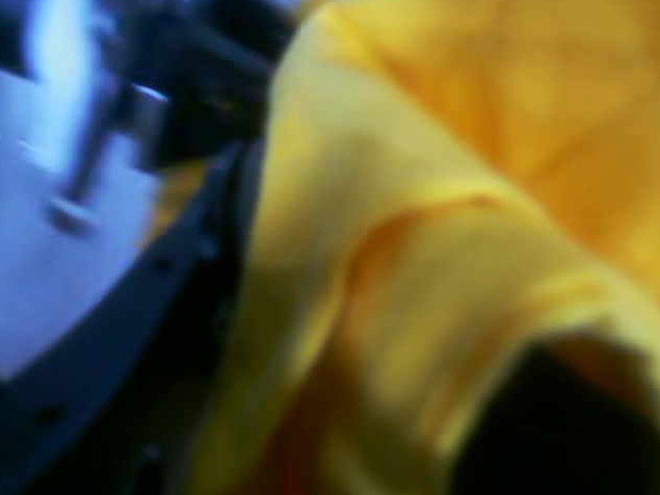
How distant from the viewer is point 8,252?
0.273 metres

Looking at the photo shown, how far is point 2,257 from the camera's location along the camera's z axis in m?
0.273

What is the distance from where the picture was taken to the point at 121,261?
0.832ft

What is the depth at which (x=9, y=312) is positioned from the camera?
0.268 m

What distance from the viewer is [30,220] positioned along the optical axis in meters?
0.271

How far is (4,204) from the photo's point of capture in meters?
0.277
